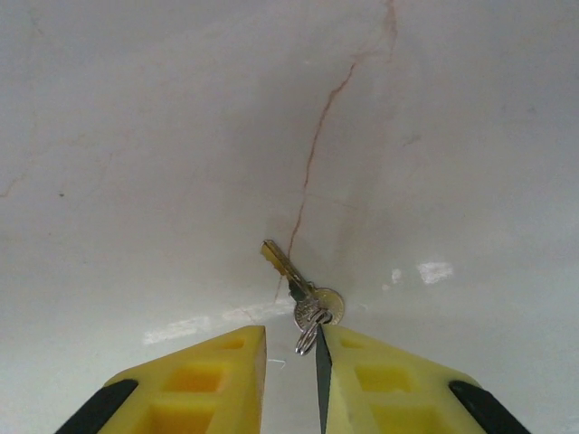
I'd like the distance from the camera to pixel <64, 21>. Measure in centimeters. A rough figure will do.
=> ~9 centimeters.
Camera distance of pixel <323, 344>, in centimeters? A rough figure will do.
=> ~8 centimeters.
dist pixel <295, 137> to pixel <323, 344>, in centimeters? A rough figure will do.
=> ~5 centimeters.
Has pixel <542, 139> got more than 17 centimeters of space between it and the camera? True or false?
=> False.
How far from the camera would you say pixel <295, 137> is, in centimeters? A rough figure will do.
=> ~9 centimeters.
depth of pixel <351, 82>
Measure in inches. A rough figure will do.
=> ~4 inches.
